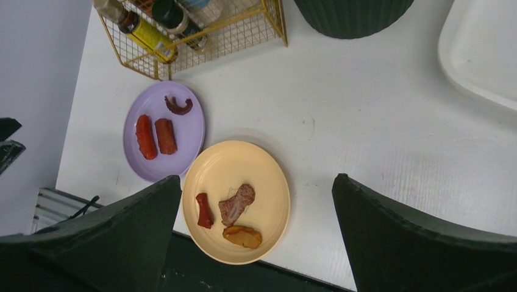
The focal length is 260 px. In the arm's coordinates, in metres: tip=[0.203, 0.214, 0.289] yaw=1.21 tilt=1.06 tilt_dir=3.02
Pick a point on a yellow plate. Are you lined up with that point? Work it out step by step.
Yellow plate: at (234, 163)
Where the gripper would land if it went straight down: (329, 182)
Error right in the picture ≈ -0.159 m
Error up in the picture ≈ 0.032 m
Picture right, in the arm's axes = (cos(yaw), sin(yaw)) = (cos(1.21), sin(1.21)) = (0.353, 0.936)
Picture up, in the arm's axes = (-sin(yaw), cos(yaw)) = (-0.936, 0.353)
Move = error right × picture right + error up × picture up = -0.159 × (0.353, 0.936) + 0.032 × (-0.936, 0.353) = (-0.086, -0.138) m
New position = tip + move = (0.203, 0.214) + (-0.086, -0.138) = (0.117, 0.076) m
Distance to move = √((-0.086)² + (-0.138)²) = 0.163 m
Lined up (within 0.02 m)? 0.163 ≥ 0.02, so no
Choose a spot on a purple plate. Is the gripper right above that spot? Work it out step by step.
Purple plate: at (166, 165)
Where the gripper would land if it went straight down: (329, 182)
Error right in the picture ≈ -0.310 m
Error up in the picture ≈ 0.034 m
Picture right, in the arm's axes = (cos(yaw), sin(yaw)) = (cos(1.21), sin(1.21)) = (0.353, 0.936)
Picture up, in the arm's axes = (-sin(yaw), cos(yaw)) = (-0.936, 0.353)
Move = error right × picture right + error up × picture up = -0.310 × (0.353, 0.936) + 0.034 × (-0.936, 0.353) = (-0.141, -0.278) m
New position = tip + move = (0.203, 0.214) + (-0.141, -0.278) = (0.062, -0.064) m
Distance to move = √((-0.141)² + (-0.278)²) = 0.312 m
Lined up (within 0.02 m)? 0.312 ≥ 0.02, so no
